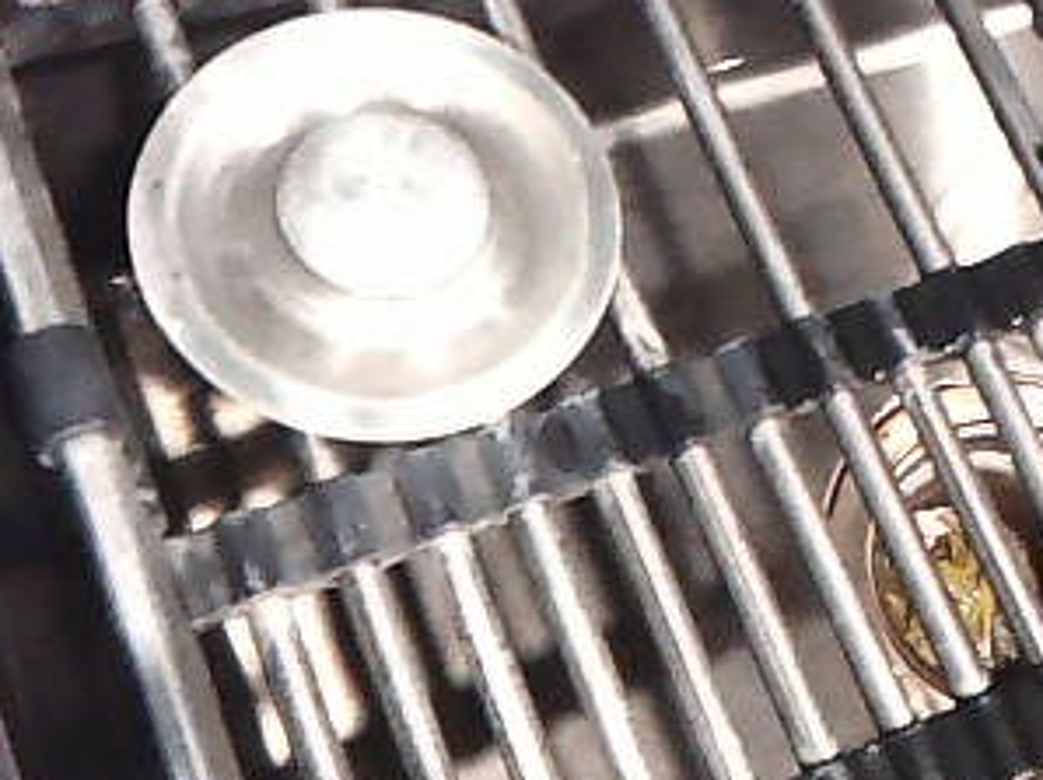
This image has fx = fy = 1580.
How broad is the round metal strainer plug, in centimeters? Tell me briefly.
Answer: Close to 8.6 cm.
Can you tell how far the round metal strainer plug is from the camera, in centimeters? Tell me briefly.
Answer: Looks like 28.3 cm.
